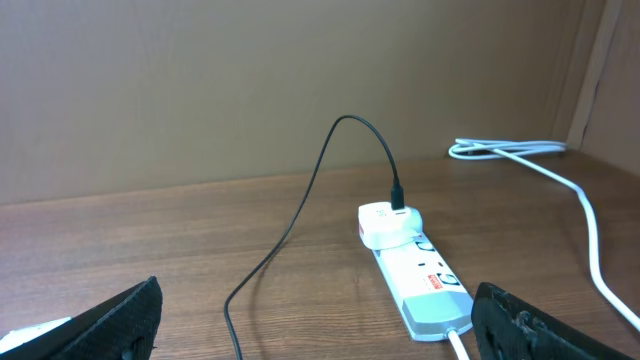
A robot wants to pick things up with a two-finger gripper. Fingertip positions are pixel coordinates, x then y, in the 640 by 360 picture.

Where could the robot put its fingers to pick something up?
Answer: [[570, 220], [599, 225]]

